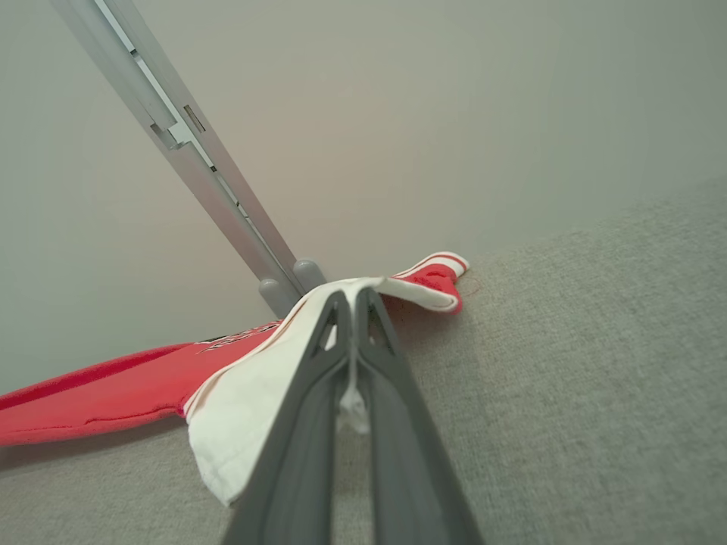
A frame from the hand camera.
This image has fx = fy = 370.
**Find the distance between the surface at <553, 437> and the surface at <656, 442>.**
3.3 centimetres.

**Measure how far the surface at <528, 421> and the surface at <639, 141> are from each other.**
44.8 centimetres.

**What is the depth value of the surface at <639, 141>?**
45.3 centimetres.

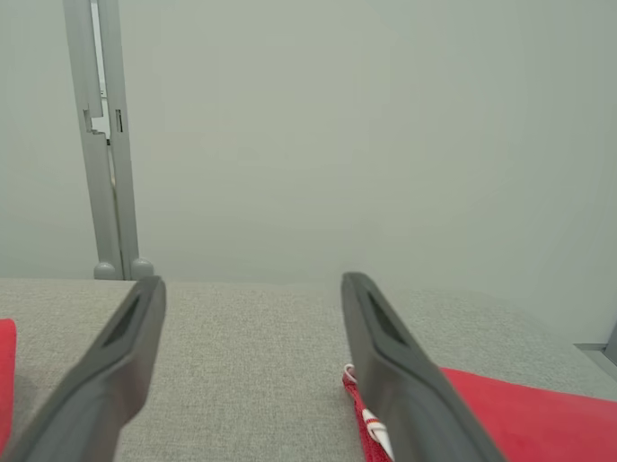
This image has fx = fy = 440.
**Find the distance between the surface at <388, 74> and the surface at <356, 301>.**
66.3 centimetres.

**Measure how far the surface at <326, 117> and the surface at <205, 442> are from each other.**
55.8 centimetres.

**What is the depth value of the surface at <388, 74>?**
70.4 centimetres.

